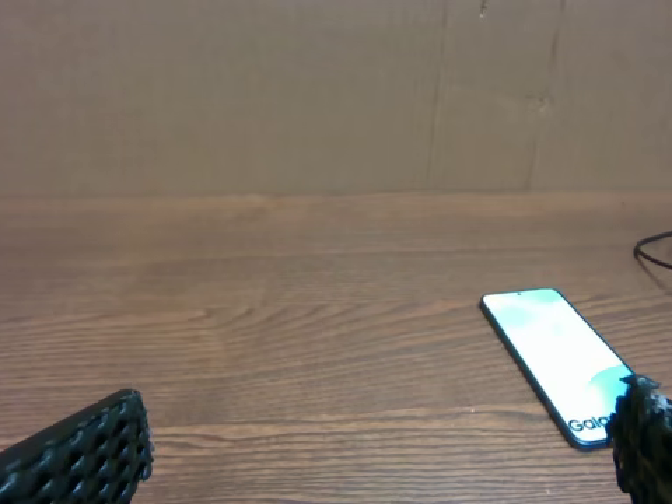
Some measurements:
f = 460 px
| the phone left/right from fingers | right by 150 millimetres |
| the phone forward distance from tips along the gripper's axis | 189 millimetres |
